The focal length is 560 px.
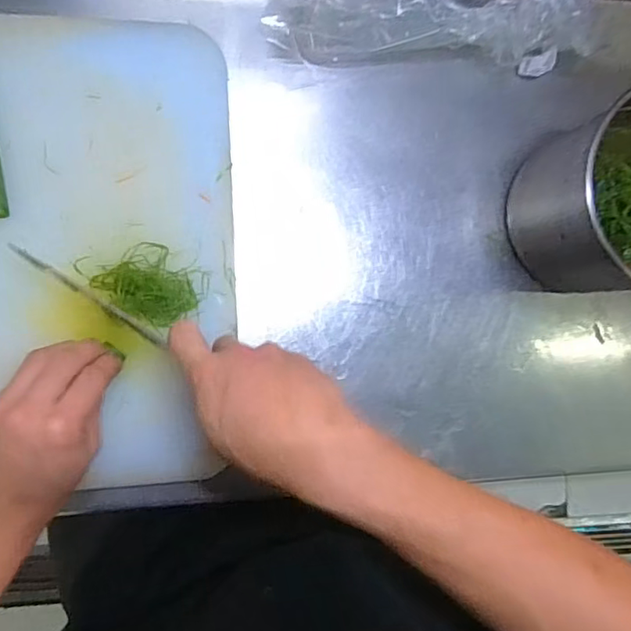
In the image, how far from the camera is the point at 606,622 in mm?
290

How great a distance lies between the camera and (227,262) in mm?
419

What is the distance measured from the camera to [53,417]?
300 millimetres

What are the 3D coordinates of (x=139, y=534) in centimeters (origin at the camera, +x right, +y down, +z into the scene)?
(-15.6, 19.4, 46.4)

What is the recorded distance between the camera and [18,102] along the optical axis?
37.3 cm

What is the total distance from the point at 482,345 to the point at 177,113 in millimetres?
322

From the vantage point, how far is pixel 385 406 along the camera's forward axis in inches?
19.18

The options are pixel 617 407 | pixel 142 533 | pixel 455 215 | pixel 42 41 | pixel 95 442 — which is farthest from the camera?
pixel 617 407

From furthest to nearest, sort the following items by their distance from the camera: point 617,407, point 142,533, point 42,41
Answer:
1. point 617,407
2. point 142,533
3. point 42,41

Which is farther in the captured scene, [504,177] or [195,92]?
[504,177]

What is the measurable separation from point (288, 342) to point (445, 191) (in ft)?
0.622

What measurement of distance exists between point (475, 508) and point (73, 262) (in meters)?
0.302

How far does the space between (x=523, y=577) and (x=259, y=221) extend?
1.015 feet

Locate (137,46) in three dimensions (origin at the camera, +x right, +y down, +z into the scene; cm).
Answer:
(-13.4, -19.9, 40.5)

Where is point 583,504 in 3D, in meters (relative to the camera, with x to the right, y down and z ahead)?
(0.657, 0.481, 1.507)

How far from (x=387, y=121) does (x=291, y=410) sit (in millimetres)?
295

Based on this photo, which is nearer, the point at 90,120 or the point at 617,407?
the point at 90,120

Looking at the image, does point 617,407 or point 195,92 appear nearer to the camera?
point 195,92

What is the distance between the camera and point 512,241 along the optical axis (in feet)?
1.722

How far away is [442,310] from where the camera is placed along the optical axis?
0.505 metres

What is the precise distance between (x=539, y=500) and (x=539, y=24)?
1.272 metres

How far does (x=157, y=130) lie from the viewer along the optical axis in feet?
1.327

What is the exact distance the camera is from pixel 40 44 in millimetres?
382
